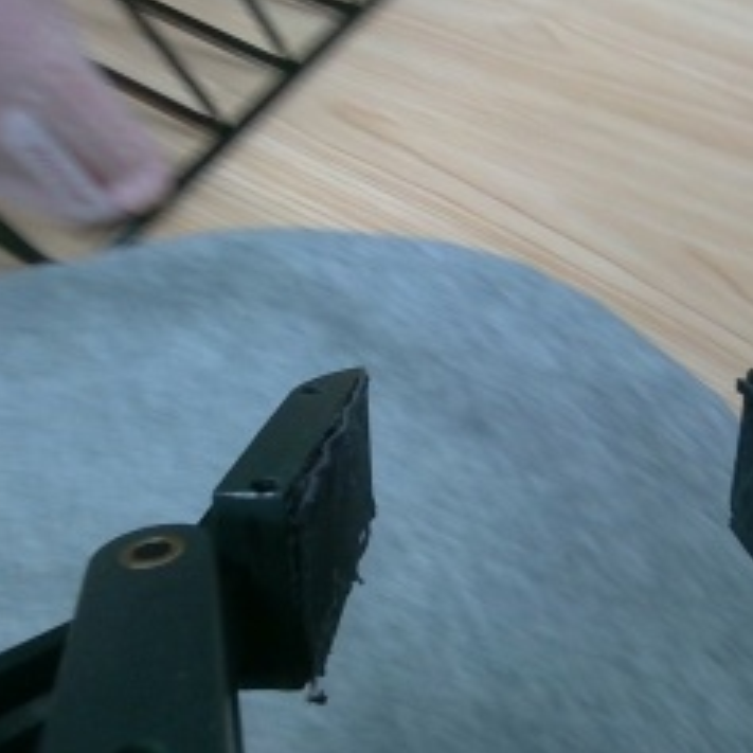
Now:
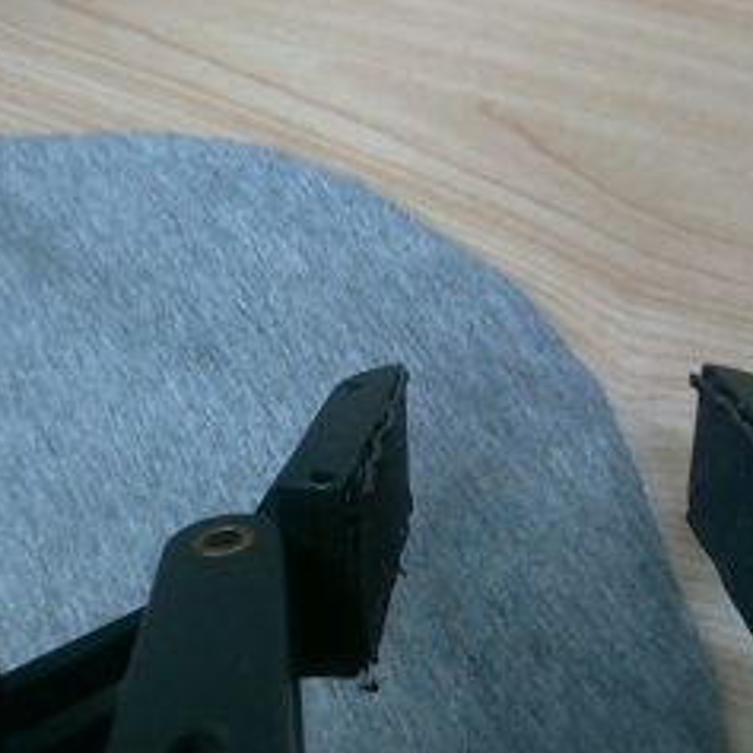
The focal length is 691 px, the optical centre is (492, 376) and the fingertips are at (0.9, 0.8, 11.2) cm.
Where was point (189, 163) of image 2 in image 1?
[464, 270]
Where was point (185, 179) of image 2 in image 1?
[463, 283]
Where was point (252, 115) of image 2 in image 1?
[509, 236]
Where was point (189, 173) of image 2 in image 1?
[465, 278]
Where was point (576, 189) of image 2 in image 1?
out of view
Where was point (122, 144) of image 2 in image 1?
[410, 247]
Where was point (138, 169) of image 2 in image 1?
[426, 270]
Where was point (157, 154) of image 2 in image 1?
[439, 258]
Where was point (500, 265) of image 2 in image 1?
[709, 384]
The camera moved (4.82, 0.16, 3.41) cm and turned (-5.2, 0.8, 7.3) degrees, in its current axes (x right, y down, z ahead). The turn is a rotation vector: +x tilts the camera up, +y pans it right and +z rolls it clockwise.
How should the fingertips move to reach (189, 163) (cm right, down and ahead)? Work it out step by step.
In image 1: (464, 270)
Lens distortion: small
With the camera's turn undone = (464, 270) rotated by (5.2, -0.8, -7.3) degrees = (436, 210)
Disparity in x = 436 - 189 = 247 px
Pixels from centre = 436 - 492 = -56 px
Depth = (focal length × move right - pixels from centre × move ahead) / disparity = (691 × 4.82 - (-56) × 3.41) / 247 = (3330.62 - (-190.96)) / 247 = 3521.58 / 247 = 14.3 cm
Right of the camera = (x - centre x) × depth / focal length = (189 - 492) × 14.3 / 691 = -6.3 cm
Down from the camera = (y - centre y) × depth / focal length = (163 - 376) × 14.3 / 691 = -4.4 cm
From the fingertips = (right, down, depth) - fingertips = (-6.3, -4.4, 14.3) - (0.9, 0.8, 11.2) = (-7.2, -5.2, 3.1) cm
Would the fingertips close on that exact spot? no
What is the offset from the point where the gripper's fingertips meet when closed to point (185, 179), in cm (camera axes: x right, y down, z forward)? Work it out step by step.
In image 1: (463, 283)
Lens distortion: small
With the camera's turn undone = (463, 283) rotated by (5.2, -0.8, -7.3) degrees = (437, 223)
Disparity in x = 437 - 185 = 252 px
Pixels from centre = 437 - 492 = -55 px
Depth = (focal length × move right - pixels from centre × move ahead) / disparity = (691 × 4.82 - (-55) × 3.41) / 252 = (3330.62 - (-187.55)) / 252 = 3518.17 / 252 = 14.0 cm
Right of the camera = (x - centre x) × depth / focal length = (185 - 492) × 14.0 / 691 = -6.2 cm
Down from the camera = (y - centre y) × depth / focal length = (179 - 376) × 14.0 / 691 = -4.0 cm
From the fingertips = (right, down, depth) - fingertips = (-6.2, -4.0, 14.0) - (0.9, 0.8, 11.2) = (-7.1, -4.8, 2.8) cm
Would the fingertips close on that exact spot? no
